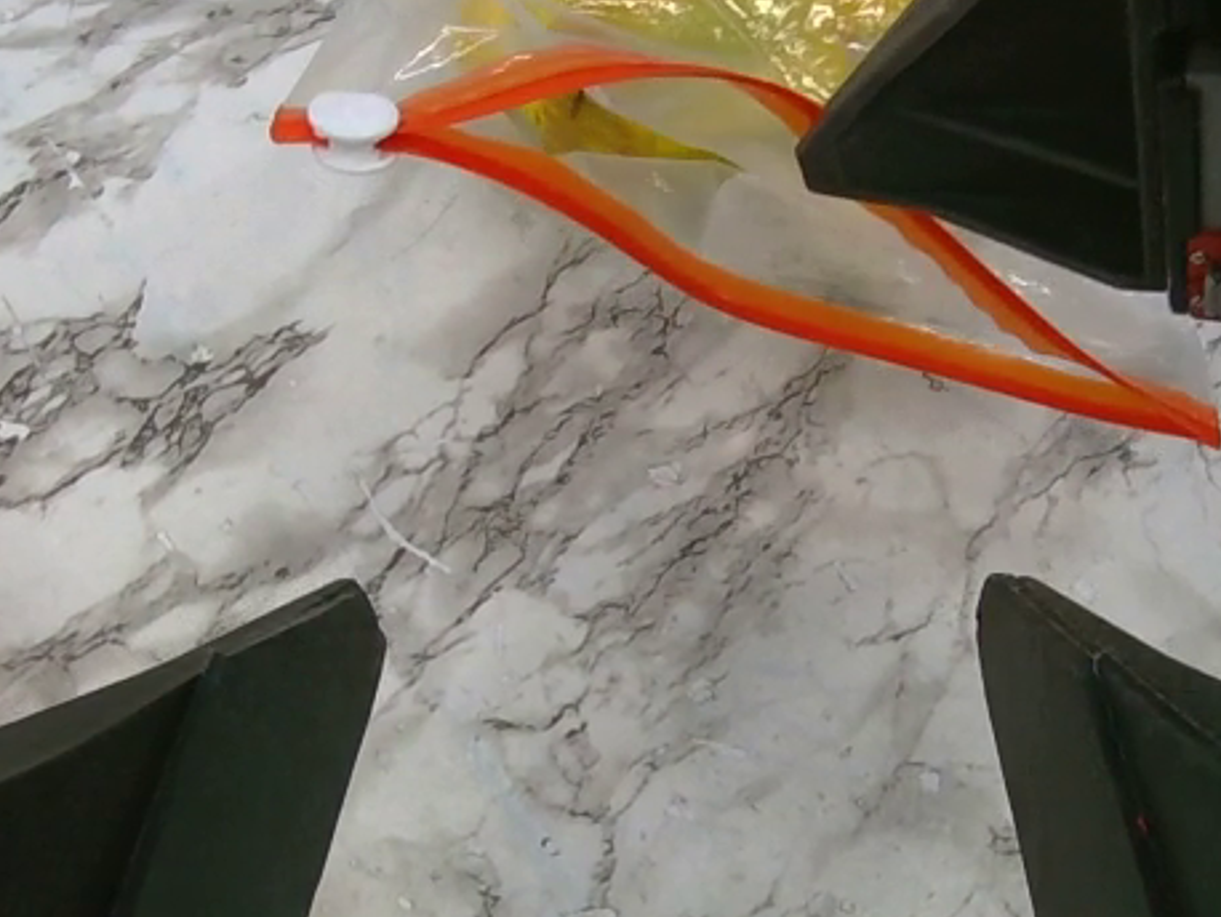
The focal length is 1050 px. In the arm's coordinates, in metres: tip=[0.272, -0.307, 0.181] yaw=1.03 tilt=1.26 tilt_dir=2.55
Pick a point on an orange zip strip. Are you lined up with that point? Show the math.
Orange zip strip: at (561, 70)
Where the gripper would land if lowered vertically: (609, 748)
Offset right in the picture ~ -0.022 m
Offset up in the picture ~ 0.114 m
Picture right, in the arm's axes = (cos(yaw), sin(yaw)) = (cos(1.03), sin(1.03)) = (0.515, 0.857)
Picture up, in the arm's axes = (-sin(yaw), cos(yaw)) = (-0.857, 0.515)
Move = offset right * picture right + offset up * picture up = -0.022 * (0.515, 0.857) + 0.114 * (-0.857, 0.515) = (-0.109, 0.040) m
Goal = tip + move = (0.272, -0.307) + (-0.109, 0.040) = (0.163, -0.267) m
Distance to move = sqrt((-0.109)**2 + 0.040**2) = 0.116 m
Lined up (within 0.02 m)? 0.116 >= 0.02, so no
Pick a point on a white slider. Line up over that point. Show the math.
White slider: at (353, 121)
Where the gripper would land if lowered vertically: (609, 748)
Offset right in the picture ~ -0.058 m
Offset up in the picture ~ 0.090 m
Picture right, in the arm's axes = (cos(yaw), sin(yaw)) = (cos(1.03), sin(1.03)) = (0.515, 0.857)
Picture up, in the arm's axes = (-sin(yaw), cos(yaw)) = (-0.857, 0.515)
Move = offset right * picture right + offset up * picture up = -0.058 * (0.515, 0.857) + 0.090 * (-0.857, 0.515) = (-0.107, -0.003) m
Goal = tip + move = (0.272, -0.307) + (-0.107, -0.003) = (0.165, -0.310) m
Distance to move = sqrt((-0.107)**2 + (-0.003)**2) = 0.107 m
Lined up to begin with (within 0.02 m)? 0.107 >= 0.02, so no
